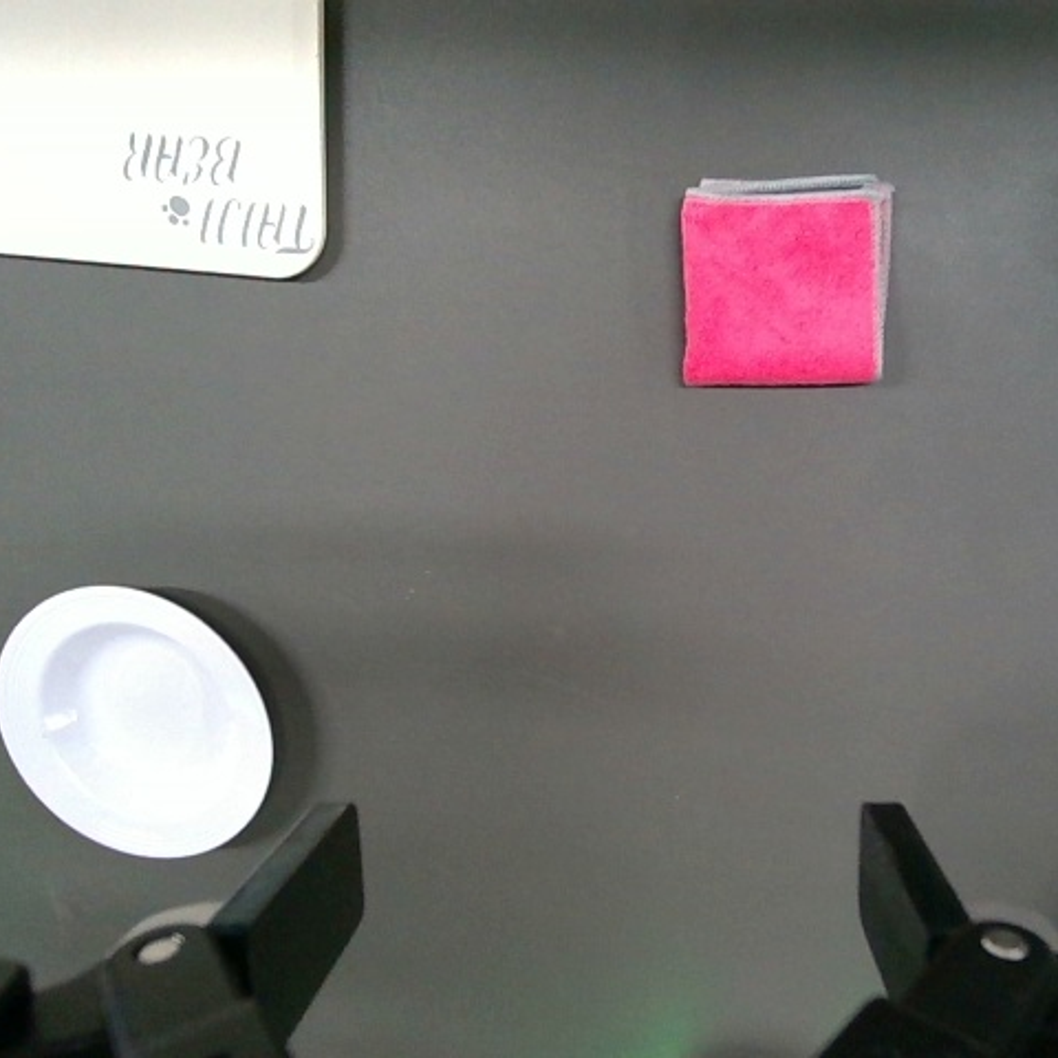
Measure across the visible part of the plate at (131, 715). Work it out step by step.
Real size ≈ 22.0 cm
Edges: (28, 615), (241, 829)
Apparent size = √((241 - 28)² + (829 - 615)²) = 302 px
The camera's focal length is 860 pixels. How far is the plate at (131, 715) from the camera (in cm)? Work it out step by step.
Depth = focal length × real size / apparent size = 860 × 22.0 / 302 = 62.6 cm
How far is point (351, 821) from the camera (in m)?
0.159
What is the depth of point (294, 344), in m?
0.575
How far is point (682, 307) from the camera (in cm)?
53.8
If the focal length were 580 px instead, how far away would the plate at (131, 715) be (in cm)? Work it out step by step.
Depth = focal length × real size / apparent size = 580 × 22.0 / 302 = 42.3 cm
